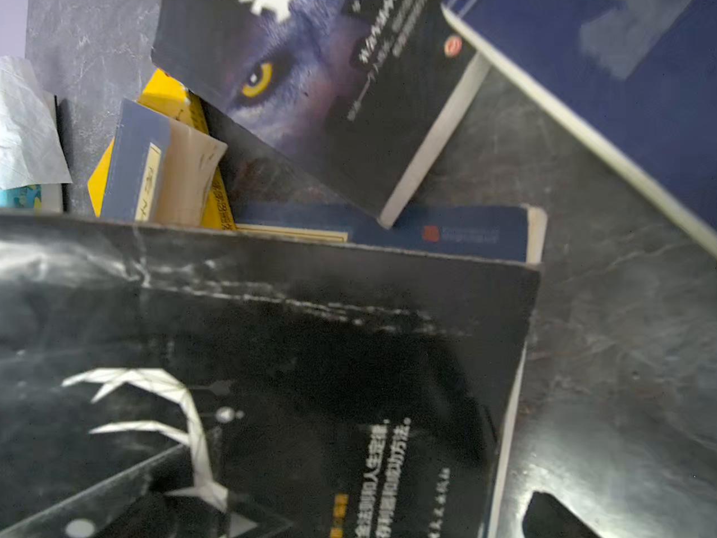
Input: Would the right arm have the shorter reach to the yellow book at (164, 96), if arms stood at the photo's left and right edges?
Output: No
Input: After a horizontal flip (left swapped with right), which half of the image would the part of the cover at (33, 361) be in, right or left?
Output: Right
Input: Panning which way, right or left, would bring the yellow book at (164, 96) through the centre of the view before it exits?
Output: Left
